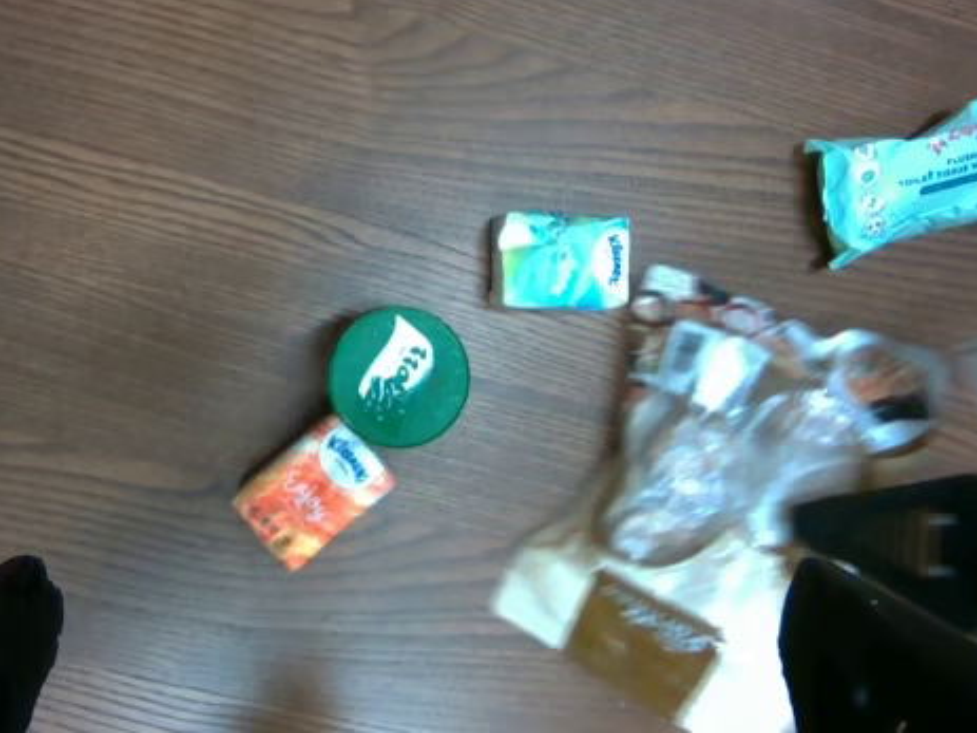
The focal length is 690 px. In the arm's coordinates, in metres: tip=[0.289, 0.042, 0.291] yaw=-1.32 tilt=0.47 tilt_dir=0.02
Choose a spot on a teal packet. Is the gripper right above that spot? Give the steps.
Teal packet: at (906, 186)
Spot straight below the gripper: (329, 414)
Gap right in the image ≈ 0.328 m
Gap up in the image ≈ 0.133 m
Image right, in the arm's axes = (cos(yaw), sin(yaw)) = (cos(-1.32), sin(-1.32)) = (0.248, -0.969)
Image up, in the arm's axes = (-sin(yaw), cos(yaw)) = (0.969, 0.248)
Move = gap right × image right + gap up × image up = 0.328 × (0.248, -0.969) + 0.133 × (0.969, 0.248) = (0.210, -0.285) m
Goal = tip + move = (0.289, 0.042) + (0.210, -0.285) = (0.499, -0.243) m
Distance to move = √(0.210² + (-0.285)²) = 0.354 m
Lined up (within 0.02 m)? 0.354 ≥ 0.02, so no
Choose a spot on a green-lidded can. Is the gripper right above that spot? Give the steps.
Green-lidded can: at (399, 374)
Spot straight below the gripper: (329, 414)
Gap right in the image ≈ 0.029 m
Gap up in the image ≈ 0.024 m
Image right, in the arm's axes = (cos(yaw), sin(yaw)) = (cos(-1.32), sin(-1.32)) = (0.248, -0.969)
Image up, in the arm's axes = (-sin(yaw), cos(yaw)) = (0.969, 0.248)
Move = gap right × image right + gap up × image up = 0.029 × (0.248, -0.969) + 0.024 × (0.969, 0.248) = (0.030, -0.022) m
Goal = tip + move = (0.289, 0.042) + (0.030, -0.022) = (0.319, 0.020) m
Distance to move = √(0.030² + (-0.022)²) = 0.037 m
Lined up (within 0.02 m)? 0.037 ≥ 0.02, so no
